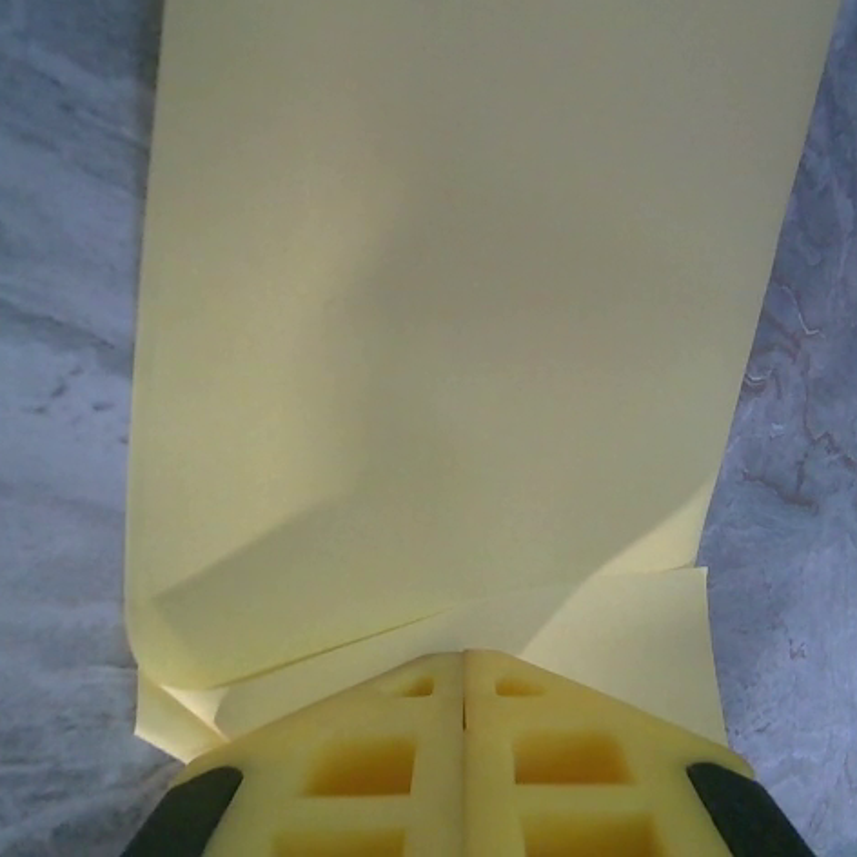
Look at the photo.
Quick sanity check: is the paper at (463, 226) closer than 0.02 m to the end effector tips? No.
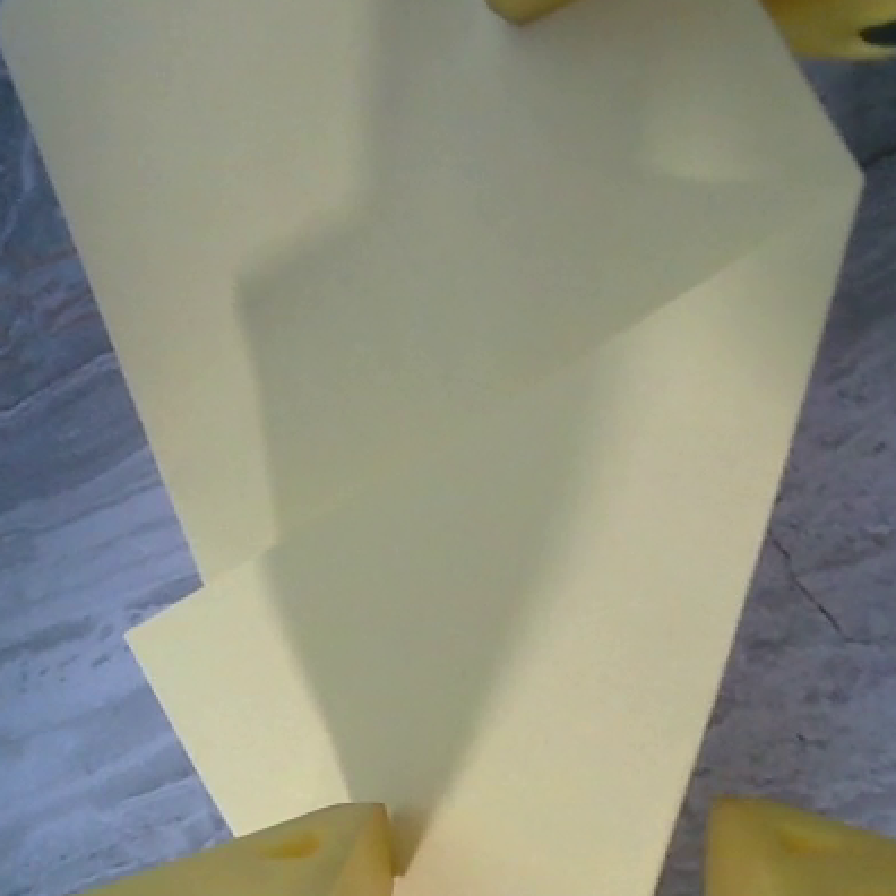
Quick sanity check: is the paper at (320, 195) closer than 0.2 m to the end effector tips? Yes.
